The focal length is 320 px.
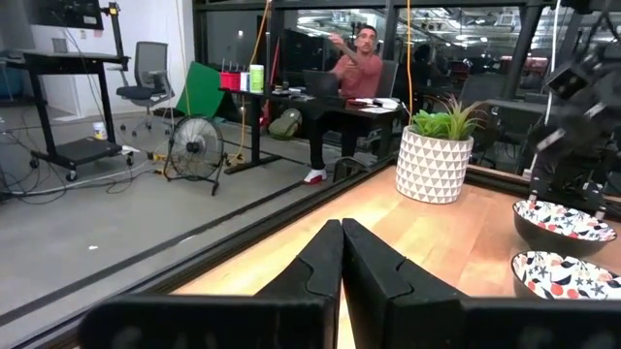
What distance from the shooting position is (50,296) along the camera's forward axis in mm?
1363

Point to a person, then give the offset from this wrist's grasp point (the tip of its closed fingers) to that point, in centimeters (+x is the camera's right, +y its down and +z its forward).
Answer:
(354, 72), offset (29.3, -79.5, 218.3)

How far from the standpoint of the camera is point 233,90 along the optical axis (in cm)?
245.1

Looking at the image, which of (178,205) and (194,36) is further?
(194,36)

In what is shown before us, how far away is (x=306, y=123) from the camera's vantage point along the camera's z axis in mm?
3507

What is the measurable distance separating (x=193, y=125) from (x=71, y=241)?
1.16 meters

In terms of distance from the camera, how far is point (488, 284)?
0.39m

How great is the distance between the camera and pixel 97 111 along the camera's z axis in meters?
3.68

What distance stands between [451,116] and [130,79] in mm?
3832

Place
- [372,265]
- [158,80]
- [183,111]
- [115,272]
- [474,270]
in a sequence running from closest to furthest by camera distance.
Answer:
[372,265] → [474,270] → [115,272] → [158,80] → [183,111]

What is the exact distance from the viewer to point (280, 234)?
0.45 m

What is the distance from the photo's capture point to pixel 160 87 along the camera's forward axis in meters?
3.42

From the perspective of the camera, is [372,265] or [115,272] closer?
[372,265]

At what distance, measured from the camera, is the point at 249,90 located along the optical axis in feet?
7.88

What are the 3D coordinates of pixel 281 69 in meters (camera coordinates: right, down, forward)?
(-0.363, -1.265, 3.638)

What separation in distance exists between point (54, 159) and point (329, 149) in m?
2.41

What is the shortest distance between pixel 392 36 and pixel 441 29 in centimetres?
47.4

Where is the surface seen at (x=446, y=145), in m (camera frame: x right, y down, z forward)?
(0.241, -0.058, 0.564)
